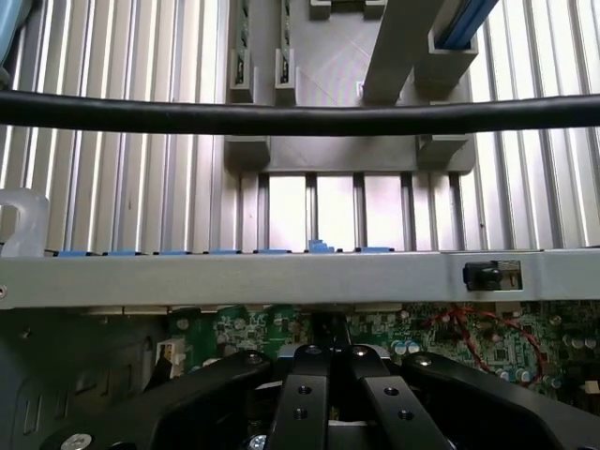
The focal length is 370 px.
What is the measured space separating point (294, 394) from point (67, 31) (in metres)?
0.38

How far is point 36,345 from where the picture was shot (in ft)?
0.47

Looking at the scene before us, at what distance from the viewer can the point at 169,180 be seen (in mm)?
303

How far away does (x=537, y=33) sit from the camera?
33.1cm

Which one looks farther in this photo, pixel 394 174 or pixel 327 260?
pixel 394 174

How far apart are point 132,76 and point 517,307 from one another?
0.35 m

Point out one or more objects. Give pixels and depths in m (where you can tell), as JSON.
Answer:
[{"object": "black cable", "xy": [300, 118]}, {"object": "case wall", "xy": [281, 277], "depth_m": 0.120}]

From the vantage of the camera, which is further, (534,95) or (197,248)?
(534,95)

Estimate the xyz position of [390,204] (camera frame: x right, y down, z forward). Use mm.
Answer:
(74, -20, 301)

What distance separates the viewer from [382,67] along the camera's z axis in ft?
0.87

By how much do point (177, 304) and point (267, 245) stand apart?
17.7 centimetres

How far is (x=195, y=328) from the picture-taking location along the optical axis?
26.8 cm

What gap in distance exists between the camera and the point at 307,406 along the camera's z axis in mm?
82

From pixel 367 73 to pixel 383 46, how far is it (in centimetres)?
4.2

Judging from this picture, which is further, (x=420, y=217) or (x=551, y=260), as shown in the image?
(x=420, y=217)

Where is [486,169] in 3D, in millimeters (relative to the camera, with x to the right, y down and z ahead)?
(156, -50, 307)

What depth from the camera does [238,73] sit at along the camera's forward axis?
29.0 centimetres

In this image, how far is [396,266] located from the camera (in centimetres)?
12.2
